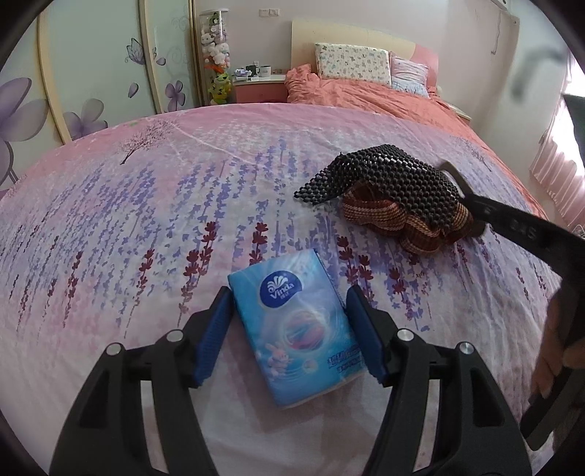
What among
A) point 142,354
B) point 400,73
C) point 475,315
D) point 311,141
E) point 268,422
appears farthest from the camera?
point 400,73

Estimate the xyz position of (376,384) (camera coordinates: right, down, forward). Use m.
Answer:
(0.046, 0.079, 0.097)

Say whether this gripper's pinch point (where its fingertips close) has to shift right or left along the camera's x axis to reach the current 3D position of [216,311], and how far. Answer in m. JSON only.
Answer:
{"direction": "left", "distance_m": 0.034}

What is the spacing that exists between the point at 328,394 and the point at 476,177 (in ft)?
1.105

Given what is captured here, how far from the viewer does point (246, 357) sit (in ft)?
0.351

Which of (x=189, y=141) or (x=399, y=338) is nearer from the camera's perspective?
(x=399, y=338)

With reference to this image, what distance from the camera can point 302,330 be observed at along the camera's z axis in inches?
3.78

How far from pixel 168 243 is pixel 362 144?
0.238 m

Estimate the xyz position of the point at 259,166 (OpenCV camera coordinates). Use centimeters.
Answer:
(-3.2, -7.1, 21.0)

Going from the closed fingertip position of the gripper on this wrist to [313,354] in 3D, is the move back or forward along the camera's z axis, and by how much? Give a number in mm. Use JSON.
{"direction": "back", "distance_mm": 40}

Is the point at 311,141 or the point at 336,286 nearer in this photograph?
the point at 336,286

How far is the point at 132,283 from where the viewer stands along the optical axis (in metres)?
0.128

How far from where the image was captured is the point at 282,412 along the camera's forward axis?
89mm

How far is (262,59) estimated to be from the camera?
1.600 meters

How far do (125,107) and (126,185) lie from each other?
1.191 m

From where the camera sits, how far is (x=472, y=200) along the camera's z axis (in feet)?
0.448

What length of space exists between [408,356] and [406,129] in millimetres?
358

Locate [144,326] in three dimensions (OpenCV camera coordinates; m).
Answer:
(-0.091, 0.054, 0.111)

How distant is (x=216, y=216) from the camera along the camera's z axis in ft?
0.550

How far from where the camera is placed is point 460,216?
0.134 m

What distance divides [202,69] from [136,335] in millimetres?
2322

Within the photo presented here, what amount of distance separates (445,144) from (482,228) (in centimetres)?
23.1

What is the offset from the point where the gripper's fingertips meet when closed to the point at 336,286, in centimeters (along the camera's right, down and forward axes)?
(2.8, -0.6, 0.5)

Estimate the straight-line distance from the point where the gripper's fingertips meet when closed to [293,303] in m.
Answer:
0.027

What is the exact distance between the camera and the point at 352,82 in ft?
4.751

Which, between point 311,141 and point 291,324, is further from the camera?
point 311,141

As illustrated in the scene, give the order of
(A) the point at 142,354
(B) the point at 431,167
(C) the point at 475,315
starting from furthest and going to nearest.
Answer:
(B) the point at 431,167
(C) the point at 475,315
(A) the point at 142,354
